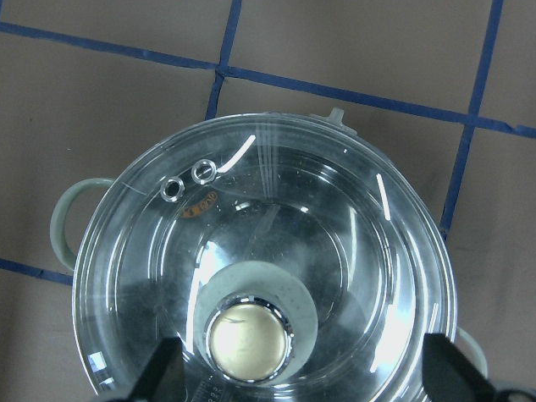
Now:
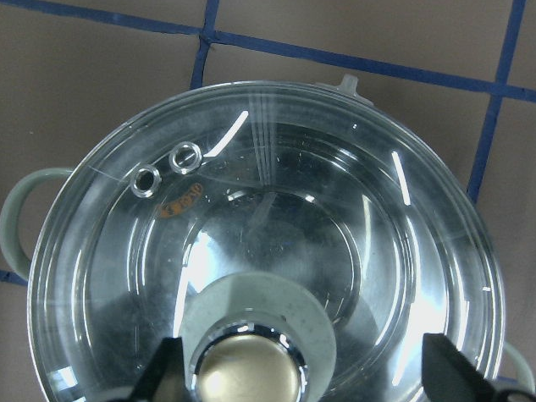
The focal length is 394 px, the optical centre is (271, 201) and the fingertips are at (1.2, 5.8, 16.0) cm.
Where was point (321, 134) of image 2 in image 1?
[313, 156]
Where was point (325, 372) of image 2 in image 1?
[308, 341]
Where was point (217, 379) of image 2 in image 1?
[223, 337]
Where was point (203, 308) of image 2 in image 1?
[214, 288]
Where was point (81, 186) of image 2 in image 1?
[120, 193]
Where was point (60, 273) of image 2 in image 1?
[99, 264]
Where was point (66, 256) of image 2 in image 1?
[104, 249]
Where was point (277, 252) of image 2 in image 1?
[277, 256]
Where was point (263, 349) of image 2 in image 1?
[260, 315]
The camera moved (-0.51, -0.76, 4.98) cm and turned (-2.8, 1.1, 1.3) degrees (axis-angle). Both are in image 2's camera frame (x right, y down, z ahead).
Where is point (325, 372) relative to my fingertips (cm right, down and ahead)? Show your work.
Same point in image 1: (308, 341)
Lens distortion: small
Corrected for the turn = (308, 341) rotated by (2.8, -1.1, -1.3) degrees = (303, 319)
Shift in y = 319 − 372 = -53 px
Pixels from centre = 319 − 201 = 118 px
Depth = (focal length × move down − pixels from centre × move ahead) ÷ shift = (394 × (-0.76) − 118 × 4.98) ÷ (-53) = (-299.44 − 587.64) ÷ (-53) = -887.08 ÷ (-53) = 16.7 cm
Right of the camera = (x − centre x) × depth ÷ focal length = (325 − 271) × 16.7 ÷ 394 = 2.3 cm
Down from the camera = (y − centre y) × depth ÷ focal length = (372 − 201) × 16.7 ÷ 394 = 7.2 cm
From the fingertips = (right, down, depth) − fingertips = (2.3, 7.2, 16.7) − (1.2, 5.8, 16.0) = (1.1, 1.4, 0.7) cm
Between the fingers? maybe
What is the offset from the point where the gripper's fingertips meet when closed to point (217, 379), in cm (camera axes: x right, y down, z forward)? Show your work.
Same point in image 1: (223, 337)
Lens distortion: small
Corrected for the turn = (223, 337) rotated by (2.8, -1.1, -1.3) degrees = (219, 317)
Shift in y = 317 − 379 = -62 px
Pixels from centre = 317 − 201 = 116 px
Depth = (focal length × move down − pixels from centre × move ahead) ÷ shift = (394 × (-0.76) − 116 × 4.98) ÷ (-62) = (-299.44 − 577.68) ÷ (-62) = -877.12 ÷ (-62) = 14.1 cm
Right of the camera = (x − centre x) × depth ÷ focal length = (217 − 271) × 14.1 ÷ 394 = -1.9 cm
Down from the camera = (y − centre y) × depth ÷ focal length = (379 − 201) × 14.1 ÷ 394 = 6.4 cm
From the fingertips = (right, down, depth) − fingertips = (-1.9, 6.4, 14.1) − (1.2, 5.8, 16.0) = (-3.1, 0.6, -1.9) cm
Between the fingers? maybe
